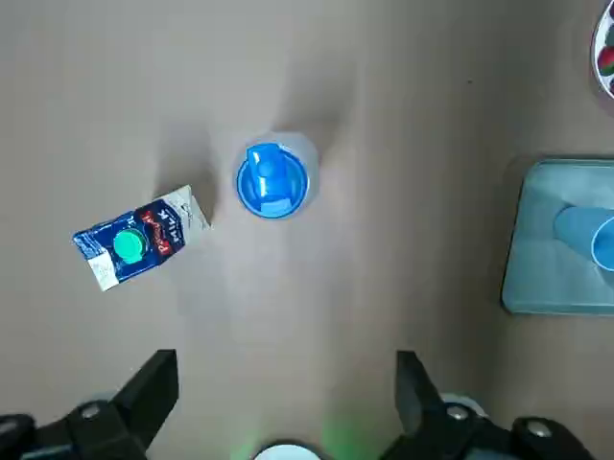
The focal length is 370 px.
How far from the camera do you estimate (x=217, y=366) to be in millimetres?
663

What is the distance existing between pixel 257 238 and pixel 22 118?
15.36 inches

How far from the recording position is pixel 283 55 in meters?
0.52

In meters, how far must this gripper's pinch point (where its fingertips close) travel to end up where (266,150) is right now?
0.20

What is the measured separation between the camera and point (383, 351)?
0.65 meters

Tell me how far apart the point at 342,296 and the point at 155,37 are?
1.567 ft

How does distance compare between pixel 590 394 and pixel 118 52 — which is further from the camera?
pixel 590 394

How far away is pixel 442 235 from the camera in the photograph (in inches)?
23.31

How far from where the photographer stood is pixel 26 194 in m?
0.58

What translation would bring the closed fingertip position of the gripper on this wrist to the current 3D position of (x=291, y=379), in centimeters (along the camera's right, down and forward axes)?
(-2.3, 21.0, 51.3)

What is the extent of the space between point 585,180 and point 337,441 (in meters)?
0.62

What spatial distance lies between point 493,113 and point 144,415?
1.915 ft

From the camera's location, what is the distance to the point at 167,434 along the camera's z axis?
2.318ft

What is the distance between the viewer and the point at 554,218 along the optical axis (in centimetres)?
57.4

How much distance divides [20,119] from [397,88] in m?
0.56

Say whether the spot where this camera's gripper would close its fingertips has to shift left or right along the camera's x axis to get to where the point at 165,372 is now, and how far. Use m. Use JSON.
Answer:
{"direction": "left", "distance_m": 0.042}

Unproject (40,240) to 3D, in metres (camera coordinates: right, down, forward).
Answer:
(-0.436, 0.008, 0.601)

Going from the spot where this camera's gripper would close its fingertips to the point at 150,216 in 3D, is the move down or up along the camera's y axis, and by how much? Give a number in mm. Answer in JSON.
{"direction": "up", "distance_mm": 73}

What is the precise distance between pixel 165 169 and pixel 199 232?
109mm

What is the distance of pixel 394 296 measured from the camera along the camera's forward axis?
2.042 ft

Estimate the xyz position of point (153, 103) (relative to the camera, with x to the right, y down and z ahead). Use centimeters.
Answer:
(-22.6, -19.4, 54.0)

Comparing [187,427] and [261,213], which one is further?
[187,427]

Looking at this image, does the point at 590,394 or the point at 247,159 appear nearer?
the point at 247,159

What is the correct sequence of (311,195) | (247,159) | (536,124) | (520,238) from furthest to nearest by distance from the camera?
(520,238)
(536,124)
(311,195)
(247,159)

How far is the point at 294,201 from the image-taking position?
328 mm

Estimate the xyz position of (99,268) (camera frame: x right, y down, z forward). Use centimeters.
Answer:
(-22.9, 3.7, 40.4)

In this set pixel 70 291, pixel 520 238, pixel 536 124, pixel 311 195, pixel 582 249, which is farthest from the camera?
pixel 70 291
